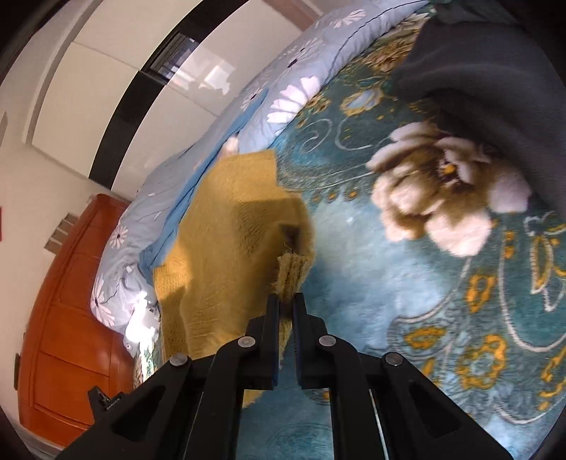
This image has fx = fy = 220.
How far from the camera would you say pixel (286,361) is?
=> 193 mm
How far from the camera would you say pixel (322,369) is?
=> 66 mm
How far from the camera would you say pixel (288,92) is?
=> 385 mm
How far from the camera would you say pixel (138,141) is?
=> 1347 mm
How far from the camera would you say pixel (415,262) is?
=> 142 mm
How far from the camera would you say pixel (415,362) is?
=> 112 mm
